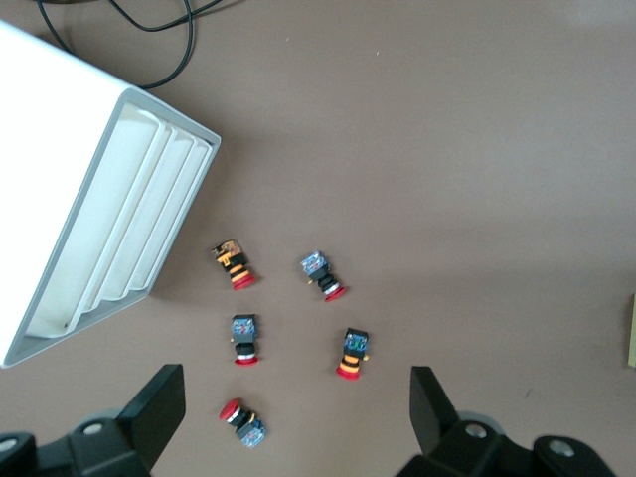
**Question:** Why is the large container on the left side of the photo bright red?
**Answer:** The large container on the left is white with a grey rim, not bright red.

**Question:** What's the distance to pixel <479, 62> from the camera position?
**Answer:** Roughly 23.0 in

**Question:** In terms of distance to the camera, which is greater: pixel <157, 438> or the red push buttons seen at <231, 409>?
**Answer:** The red push buttons seen at <231, 409>

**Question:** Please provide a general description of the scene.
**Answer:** Several small components with red round ends lie scattered on a plain brownish-grey surface. A large white container with a ridged interior stands to the left, with a black cable near the top. Two black gripper fingers extend into view from the bottom edge.

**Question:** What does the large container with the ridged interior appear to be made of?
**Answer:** Most likely plastic.

